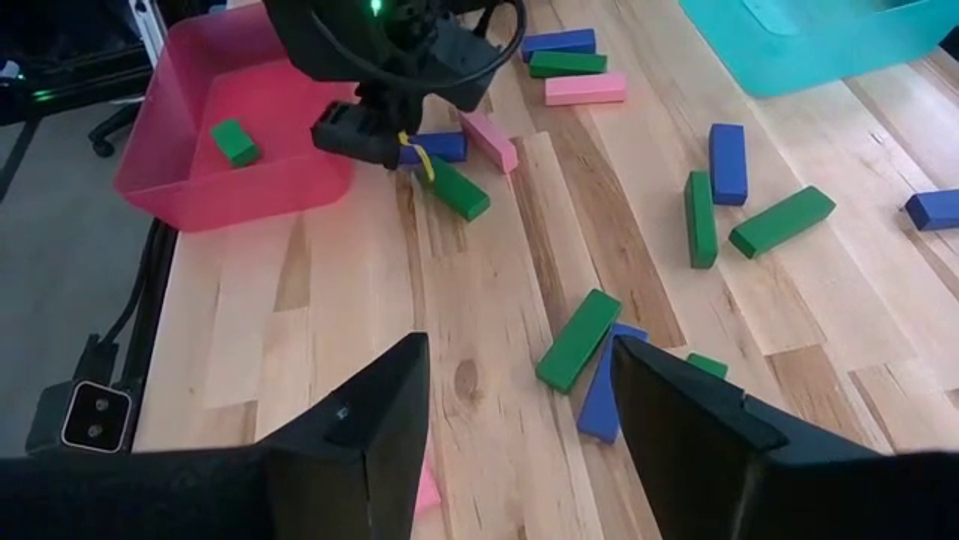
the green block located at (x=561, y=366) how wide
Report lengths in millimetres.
25 mm
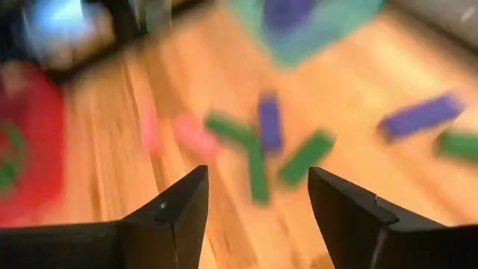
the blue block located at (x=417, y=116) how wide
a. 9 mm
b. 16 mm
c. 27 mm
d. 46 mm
c
